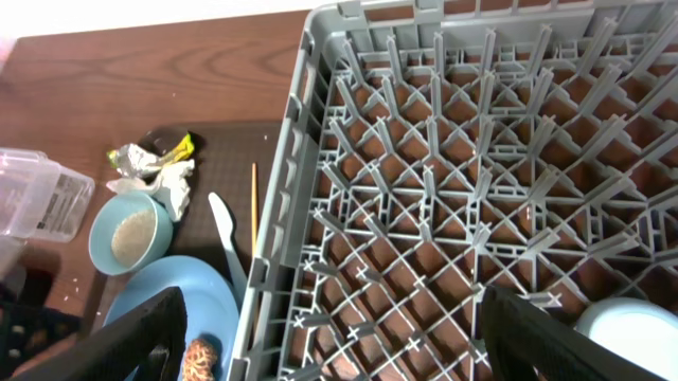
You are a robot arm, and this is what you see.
Could you estimate how far the blue plate at (177, 270) is from the fingertips of the gripper, in centimeters? Format: JSON

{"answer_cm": 41.1}

Estimate the distance from the fingertips to the grey rack at (417, 122). (Unit: centimeters) Format: JSON

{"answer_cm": 38.2}

